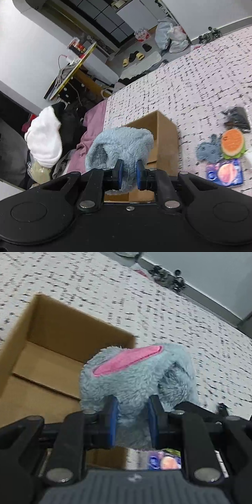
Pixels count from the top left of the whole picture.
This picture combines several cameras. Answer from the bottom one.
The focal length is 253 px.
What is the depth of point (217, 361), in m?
0.598
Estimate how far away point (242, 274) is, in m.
1.559
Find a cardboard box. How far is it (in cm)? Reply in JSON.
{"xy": [55, 371], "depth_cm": 36.0}
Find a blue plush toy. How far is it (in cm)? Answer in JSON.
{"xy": [137, 375], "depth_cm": 13.8}
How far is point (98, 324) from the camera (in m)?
0.341
